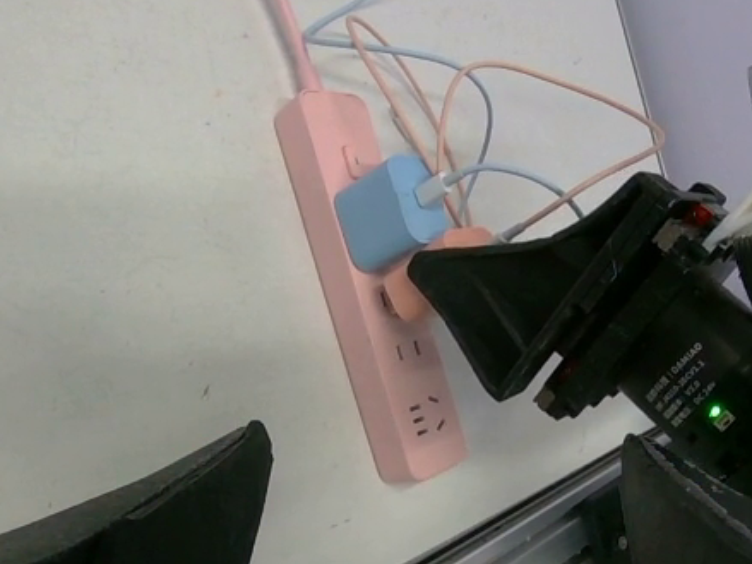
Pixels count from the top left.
If the gripper's shell got scuffed by the power strip, which side, left or right in the camera's view, would the scuff most likely be on?
left
Judged from the camera's view, is the sentence 'the power strip is not on the gripper's left' false or true?
false
